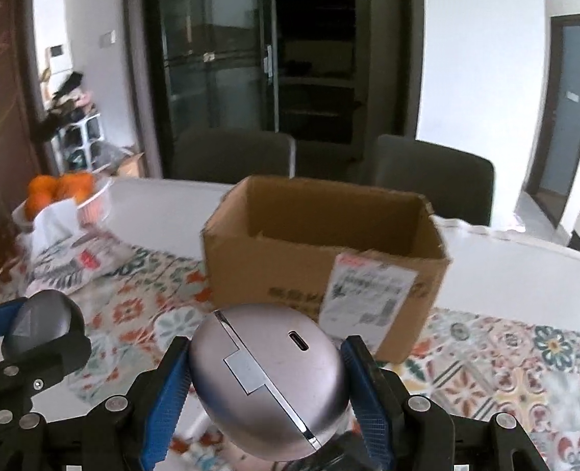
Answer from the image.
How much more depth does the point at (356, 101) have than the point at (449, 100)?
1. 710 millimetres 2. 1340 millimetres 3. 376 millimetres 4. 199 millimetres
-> 3. 376 millimetres
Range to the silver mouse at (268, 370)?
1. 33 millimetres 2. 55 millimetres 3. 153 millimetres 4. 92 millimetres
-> 4. 92 millimetres
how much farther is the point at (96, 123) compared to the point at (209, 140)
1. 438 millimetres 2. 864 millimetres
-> 2. 864 millimetres
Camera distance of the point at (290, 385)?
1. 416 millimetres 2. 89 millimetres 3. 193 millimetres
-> 2. 89 millimetres
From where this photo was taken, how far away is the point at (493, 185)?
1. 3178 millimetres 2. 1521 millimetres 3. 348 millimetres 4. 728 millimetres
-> 4. 728 millimetres
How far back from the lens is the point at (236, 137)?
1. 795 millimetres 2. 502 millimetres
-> 1. 795 millimetres
